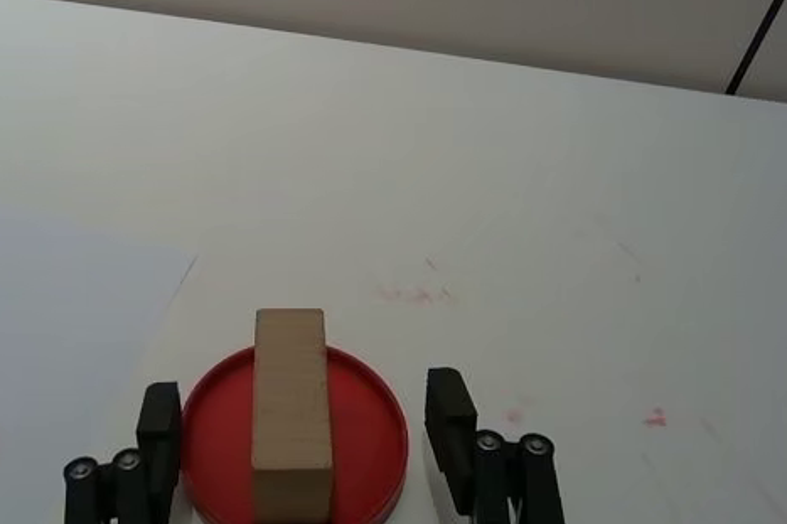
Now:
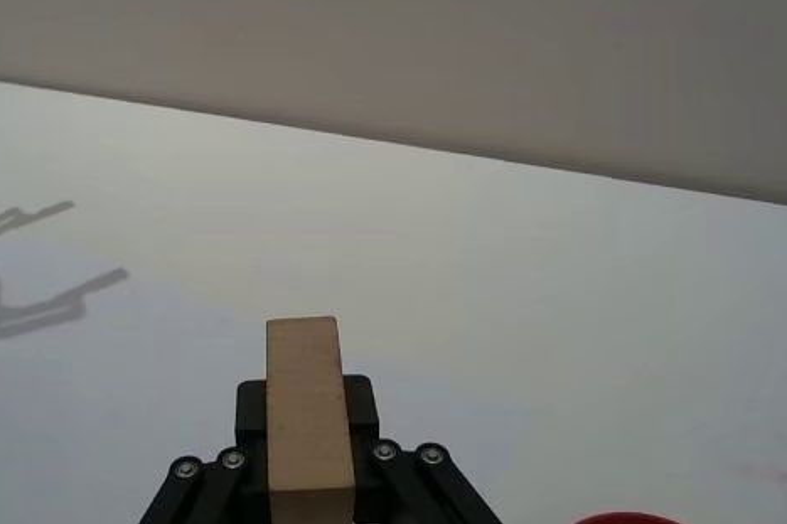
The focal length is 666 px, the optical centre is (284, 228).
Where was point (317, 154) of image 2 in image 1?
[28, 20]
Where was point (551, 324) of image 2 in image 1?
[241, 176]
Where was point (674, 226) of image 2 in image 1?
[378, 80]
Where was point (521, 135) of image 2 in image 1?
out of view
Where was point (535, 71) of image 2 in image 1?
out of view
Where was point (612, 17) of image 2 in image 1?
out of view
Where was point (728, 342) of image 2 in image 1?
[404, 182]
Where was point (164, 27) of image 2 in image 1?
out of view
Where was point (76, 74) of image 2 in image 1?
out of view
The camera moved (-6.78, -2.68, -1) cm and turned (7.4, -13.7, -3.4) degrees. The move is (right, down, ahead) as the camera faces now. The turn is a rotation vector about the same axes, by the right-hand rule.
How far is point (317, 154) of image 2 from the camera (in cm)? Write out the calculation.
Same point in image 1: (28, 20)
Lens distortion: small
Without the rotation = (28, 20) rotated by (-7.4, 13.7, 3.4) degrees = (212, 111)
Parallax in x = 212 - 317 = -105 px
Pixels from centre = 212 - 284 = -72 px
Depth = (focal length * move right - pixels from centre * move ahead) / parallax = (666 * (-6.78) - (-72) * (-1)) / (-105) = (-4515.48 - 72) / (-105) = -4587.48 / (-105) = 43.7 cm
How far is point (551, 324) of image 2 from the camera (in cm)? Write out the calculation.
Same point in image 1: (241, 176)
Lens distortion: small
Without the rotation = (241, 176) rotated by (-7.4, 13.7, 3.4) degrees = (402, 265)
Parallax in x = 402 - 551 = -149 px
Pixels from centre = 402 - 284 = 118 px
Depth = (focal length * move right - pixels from centre * move ahead) / parallax = (666 * (-6.78) - 118 * (-1)) / (-149) = (-4515.48 - (-118)) / (-149) = -4397.48 / (-149) = 29.5 cm
